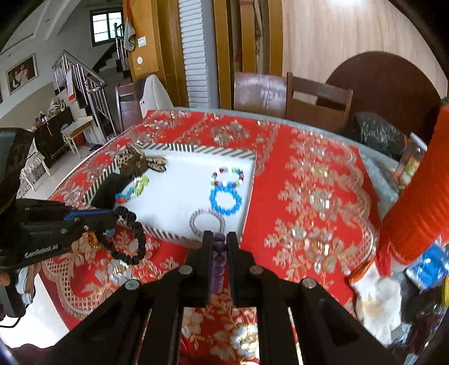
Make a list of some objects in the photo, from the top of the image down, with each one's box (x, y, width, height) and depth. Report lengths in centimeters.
wooden chair: [233, 72, 54, 46], 91.3 cm
wooden chair: [286, 73, 67, 59], 73.5 cm
wooden chair: [116, 83, 26, 48], 106.6 cm
white striped tray: [83, 143, 173, 105], 36.9 cm
multicolored bead bracelet: [210, 167, 34, 22], 34.4 cm
multicolored bead bracelet: [115, 175, 34, 29], 35.8 cm
blue bead bracelet: [209, 182, 33, 34], 33.0 cm
gray bracelet: [189, 208, 37, 30], 26.2 cm

